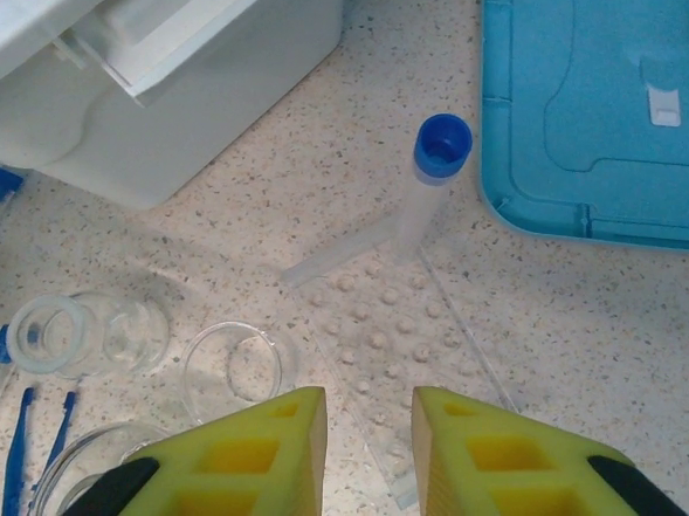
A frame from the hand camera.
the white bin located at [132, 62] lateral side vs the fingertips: left
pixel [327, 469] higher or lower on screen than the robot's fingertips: lower
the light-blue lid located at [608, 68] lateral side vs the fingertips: right
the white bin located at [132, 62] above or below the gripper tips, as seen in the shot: above
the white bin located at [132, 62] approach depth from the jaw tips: 10.1 centimeters
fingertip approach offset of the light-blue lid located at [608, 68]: 25.8 centimeters
